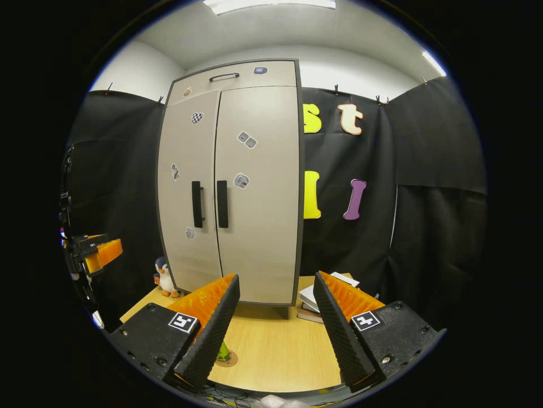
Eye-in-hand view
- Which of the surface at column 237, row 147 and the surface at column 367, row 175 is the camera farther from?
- The surface at column 367, row 175
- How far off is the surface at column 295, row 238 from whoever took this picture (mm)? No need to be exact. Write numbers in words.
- Four hundred eighty-five millimetres
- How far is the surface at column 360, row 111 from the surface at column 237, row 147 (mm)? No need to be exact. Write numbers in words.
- One thousand thirty-eight millimetres
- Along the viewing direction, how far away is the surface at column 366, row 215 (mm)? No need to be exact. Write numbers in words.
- One thousand two millimetres
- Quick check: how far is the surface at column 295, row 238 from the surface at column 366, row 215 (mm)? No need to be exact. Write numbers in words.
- Seven hundred sixty-four millimetres
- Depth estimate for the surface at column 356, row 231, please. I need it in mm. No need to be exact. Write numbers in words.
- One thousand twenty-one millimetres
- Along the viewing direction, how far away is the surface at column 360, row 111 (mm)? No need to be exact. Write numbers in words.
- Nine hundred three millimetres
